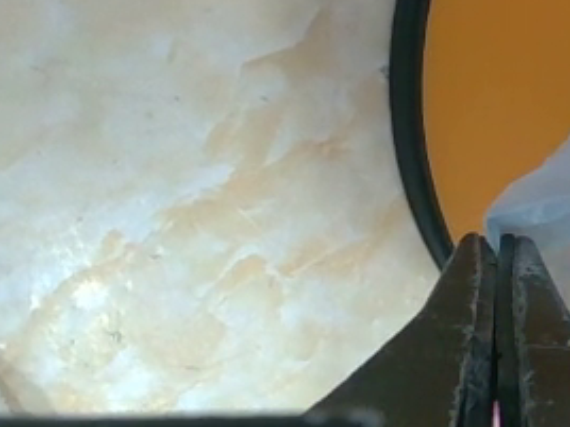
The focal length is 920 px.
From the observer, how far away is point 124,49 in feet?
0.797

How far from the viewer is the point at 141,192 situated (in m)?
0.253

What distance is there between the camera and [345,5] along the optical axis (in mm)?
256

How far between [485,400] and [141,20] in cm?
17.4

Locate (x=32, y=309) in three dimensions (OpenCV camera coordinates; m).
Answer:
(-0.061, 0.023, 0.254)

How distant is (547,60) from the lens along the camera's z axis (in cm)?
20.6

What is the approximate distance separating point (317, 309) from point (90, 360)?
62 mm

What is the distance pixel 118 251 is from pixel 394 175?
0.079 metres

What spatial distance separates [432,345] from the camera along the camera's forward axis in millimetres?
103

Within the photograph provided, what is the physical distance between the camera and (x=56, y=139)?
0.801 ft

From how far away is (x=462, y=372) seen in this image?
9.4cm

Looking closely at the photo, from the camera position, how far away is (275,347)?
27.6cm

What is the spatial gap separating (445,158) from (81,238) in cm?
9.6

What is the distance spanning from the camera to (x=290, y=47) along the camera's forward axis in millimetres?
255

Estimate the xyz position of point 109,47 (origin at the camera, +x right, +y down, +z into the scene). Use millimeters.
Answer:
(-42, -42, 242)

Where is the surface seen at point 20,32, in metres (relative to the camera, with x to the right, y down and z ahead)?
(-0.061, -0.044, 0.236)
